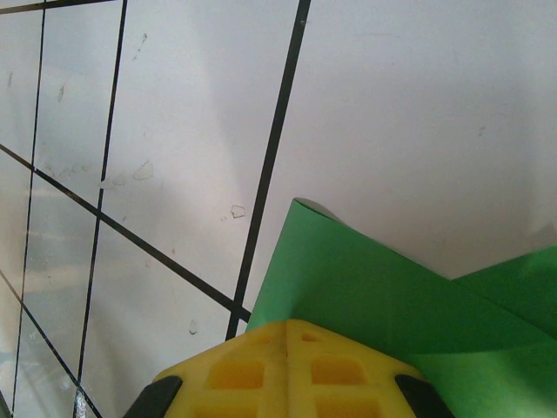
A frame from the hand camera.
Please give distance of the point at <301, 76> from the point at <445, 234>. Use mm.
Approx. 54 mm.
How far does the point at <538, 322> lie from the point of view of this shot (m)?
Approx. 0.060 m.
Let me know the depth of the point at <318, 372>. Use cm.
Approx. 7.1 cm.
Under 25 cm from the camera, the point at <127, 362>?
Yes.
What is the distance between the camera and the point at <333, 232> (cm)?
Approx. 8.5 cm.
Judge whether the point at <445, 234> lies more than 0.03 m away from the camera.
Yes.
